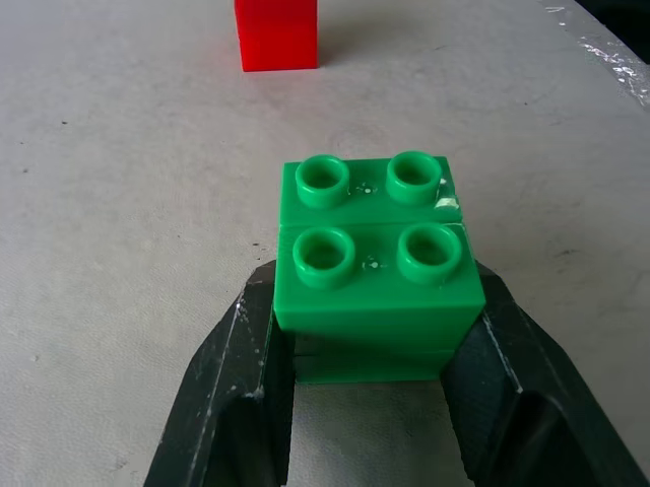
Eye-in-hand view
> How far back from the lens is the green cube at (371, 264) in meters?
About 0.069 meters.
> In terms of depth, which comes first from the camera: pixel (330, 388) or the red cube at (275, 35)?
Pixel (330, 388) is the nearer one.
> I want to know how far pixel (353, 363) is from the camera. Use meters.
It's 0.083 meters away.
